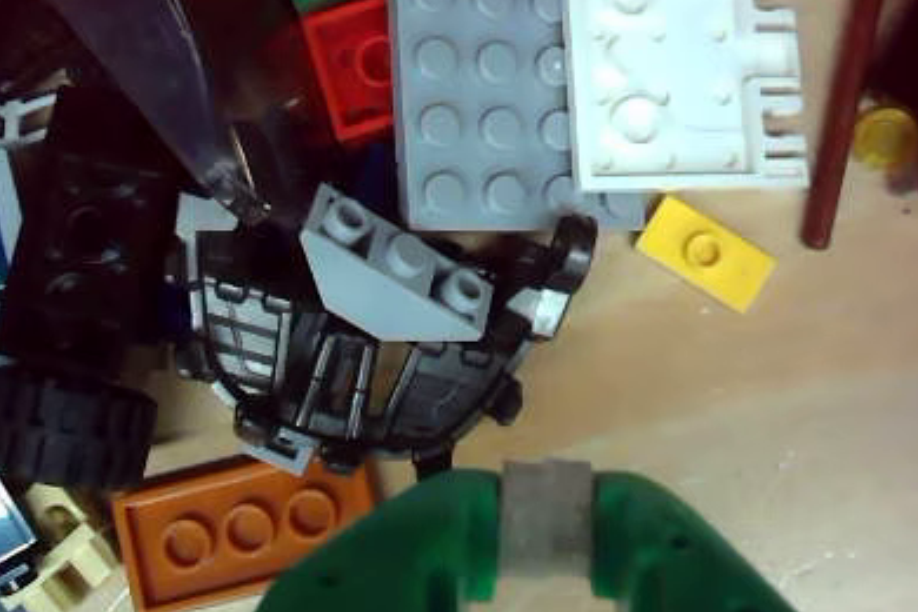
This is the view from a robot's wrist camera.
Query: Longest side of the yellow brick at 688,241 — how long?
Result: 2.4 cm
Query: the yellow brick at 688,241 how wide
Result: 1.2 cm
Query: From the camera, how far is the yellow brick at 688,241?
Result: 15.3 cm
